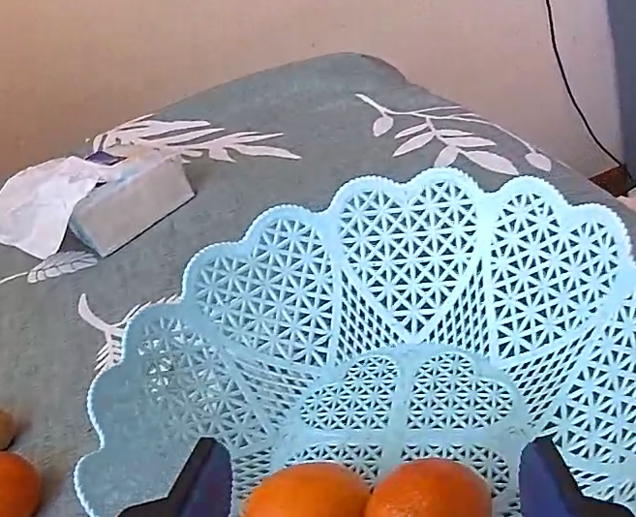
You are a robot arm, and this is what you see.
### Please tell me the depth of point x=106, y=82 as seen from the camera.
111.5 centimeters

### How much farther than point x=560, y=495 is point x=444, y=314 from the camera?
17.6 centimeters

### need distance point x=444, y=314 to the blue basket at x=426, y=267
2.4 centimeters

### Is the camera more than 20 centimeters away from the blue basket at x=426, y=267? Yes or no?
yes

